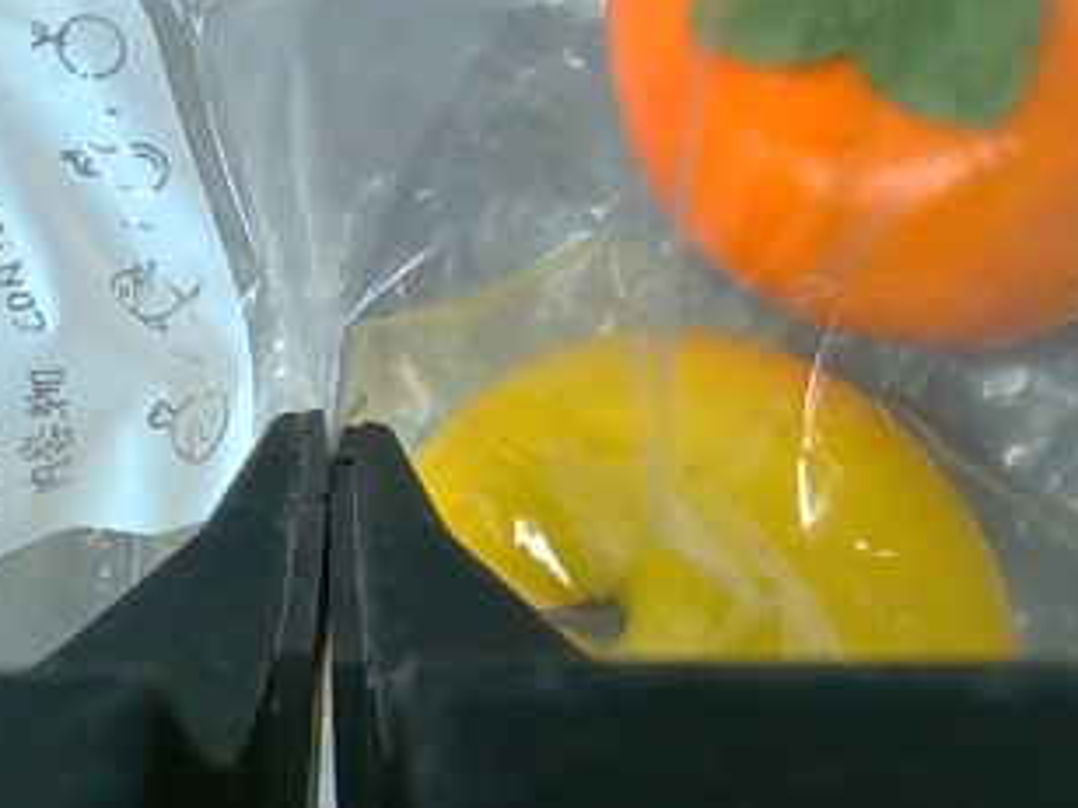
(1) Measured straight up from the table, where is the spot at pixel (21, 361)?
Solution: 9.1 cm.
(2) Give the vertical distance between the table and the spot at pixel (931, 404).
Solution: 0.0 cm.
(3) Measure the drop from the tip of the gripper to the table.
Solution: 9.5 cm.
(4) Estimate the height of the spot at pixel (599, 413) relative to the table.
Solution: 5.4 cm.
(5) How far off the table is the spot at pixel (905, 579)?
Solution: 4.6 cm.
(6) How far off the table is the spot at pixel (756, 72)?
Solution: 5.8 cm.
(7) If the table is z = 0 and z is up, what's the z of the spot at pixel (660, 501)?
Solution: 5.5 cm.
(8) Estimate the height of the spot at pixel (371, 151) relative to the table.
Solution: 1.7 cm.
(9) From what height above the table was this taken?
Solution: 21.9 cm.
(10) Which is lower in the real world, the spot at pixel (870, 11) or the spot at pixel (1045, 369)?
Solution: The spot at pixel (1045, 369).
